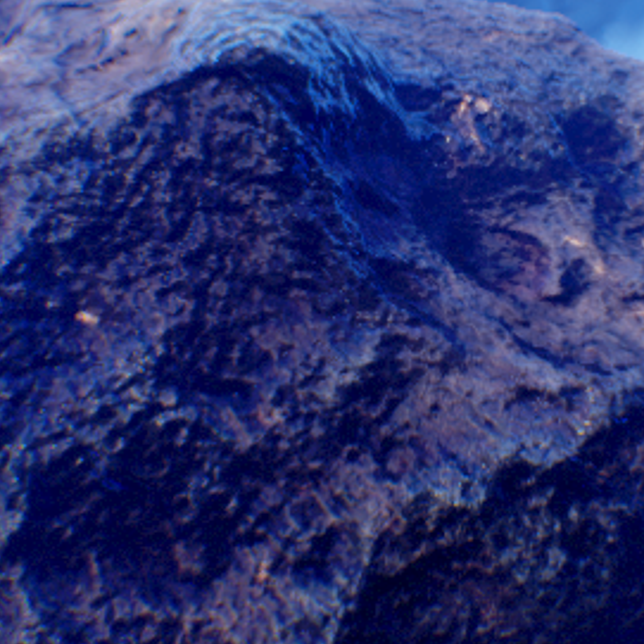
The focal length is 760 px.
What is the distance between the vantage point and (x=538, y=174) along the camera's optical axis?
16.3 feet

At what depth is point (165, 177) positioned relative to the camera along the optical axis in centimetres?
397

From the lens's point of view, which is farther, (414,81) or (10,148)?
(414,81)

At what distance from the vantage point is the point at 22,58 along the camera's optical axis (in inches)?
195

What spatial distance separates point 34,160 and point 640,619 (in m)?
3.67

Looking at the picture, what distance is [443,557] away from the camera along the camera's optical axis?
3399 mm

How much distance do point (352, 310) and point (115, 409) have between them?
1.19 m

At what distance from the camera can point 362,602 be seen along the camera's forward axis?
3.37 metres

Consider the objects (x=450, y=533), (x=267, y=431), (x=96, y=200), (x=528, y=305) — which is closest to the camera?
(x=450, y=533)

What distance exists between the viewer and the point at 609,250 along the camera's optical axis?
14.9ft

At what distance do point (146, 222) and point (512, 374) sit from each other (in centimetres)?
200

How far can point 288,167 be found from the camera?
13.0 feet

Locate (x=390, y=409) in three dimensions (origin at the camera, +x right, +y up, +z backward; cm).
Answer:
(35, -40, -369)

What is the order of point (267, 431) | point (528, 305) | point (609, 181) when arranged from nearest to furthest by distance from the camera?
point (267, 431) < point (528, 305) < point (609, 181)

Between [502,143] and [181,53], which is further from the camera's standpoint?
[502,143]

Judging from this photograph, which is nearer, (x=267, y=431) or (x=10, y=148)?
(x=267, y=431)

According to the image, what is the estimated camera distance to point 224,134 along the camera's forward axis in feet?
12.8

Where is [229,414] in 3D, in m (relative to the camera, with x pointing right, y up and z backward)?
(-0.39, -0.40, -3.75)

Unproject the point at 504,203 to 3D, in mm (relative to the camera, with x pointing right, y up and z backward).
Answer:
(1228, 801, -4870)

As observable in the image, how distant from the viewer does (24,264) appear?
3949mm

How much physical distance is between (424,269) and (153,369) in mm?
1529

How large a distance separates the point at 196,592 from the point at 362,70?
2.94 metres

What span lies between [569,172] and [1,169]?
339cm
